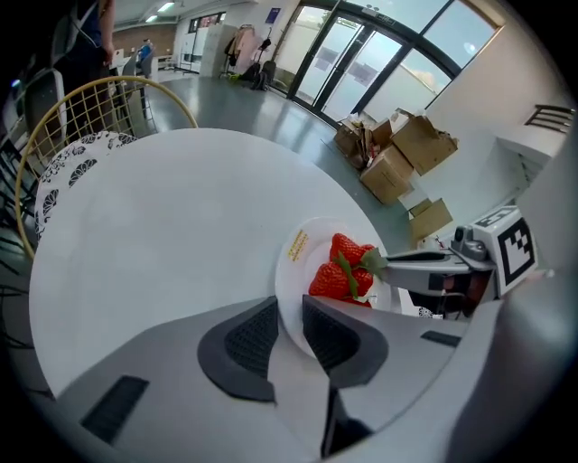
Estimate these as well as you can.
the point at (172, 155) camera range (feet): 0.5
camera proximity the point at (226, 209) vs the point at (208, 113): point at (226, 209)
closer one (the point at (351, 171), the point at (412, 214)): point at (351, 171)
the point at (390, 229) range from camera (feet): 5.6
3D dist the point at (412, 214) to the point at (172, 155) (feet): 11.2
